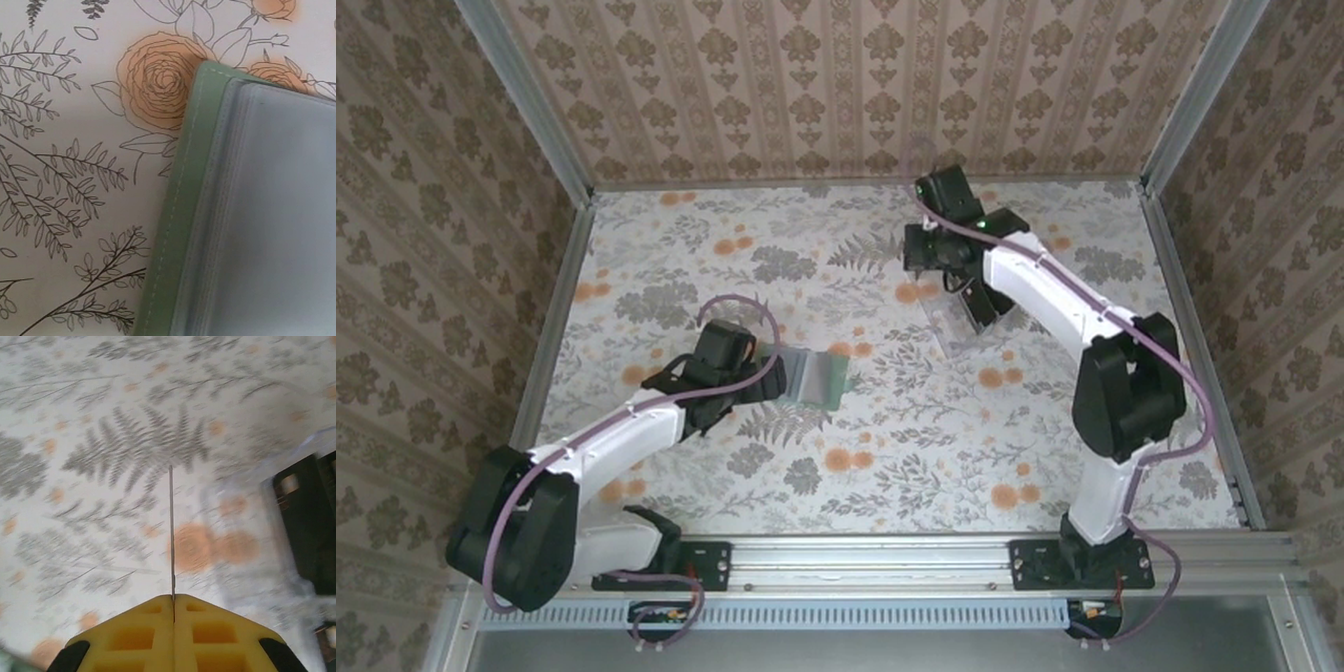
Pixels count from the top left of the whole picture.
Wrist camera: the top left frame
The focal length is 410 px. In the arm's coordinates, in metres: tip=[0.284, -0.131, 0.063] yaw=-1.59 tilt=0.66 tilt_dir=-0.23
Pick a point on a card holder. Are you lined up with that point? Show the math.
Card holder: pixel (279, 225)
Going straight down, the gripper lands at: (152, 301)
Gap right in the picture ≈ 0.045 m
Gap up in the picture ≈ 0.025 m
Picture right, in the arm's axes = (cos(yaw), sin(yaw)) = (cos(-1.59), sin(-1.59)) = (-0.019, -1.000)
Picture up, in the arm's axes = (-sin(yaw), cos(yaw)) = (1.000, -0.019)
Move = gap right * picture right + gap up * picture up = 0.045 * (-0.019, -1.000) + 0.025 * (1.000, -0.019) = (0.024, -0.045) m
Goal = tip + move = (0.284, -0.131) + (0.024, -0.045) = (0.308, -0.176) m
Distance to move = sqrt(0.024^2 + (-0.045)^2) = 0.051 m
Lined up (within 0.02 m)? 0.051 >= 0.02, so no
